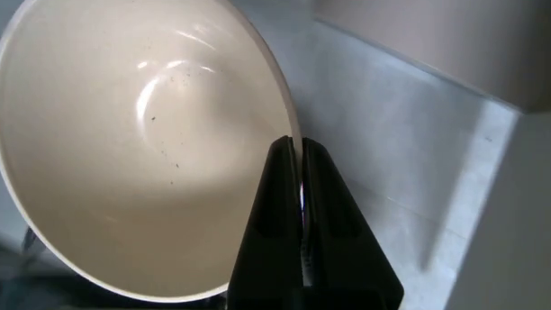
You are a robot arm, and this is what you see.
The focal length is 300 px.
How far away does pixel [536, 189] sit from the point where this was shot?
38.6 centimeters

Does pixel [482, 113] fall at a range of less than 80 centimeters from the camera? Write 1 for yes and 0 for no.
1

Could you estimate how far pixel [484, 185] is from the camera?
59.4 centimeters

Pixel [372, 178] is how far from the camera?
63.6 centimeters

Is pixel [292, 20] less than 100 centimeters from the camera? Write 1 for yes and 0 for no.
1

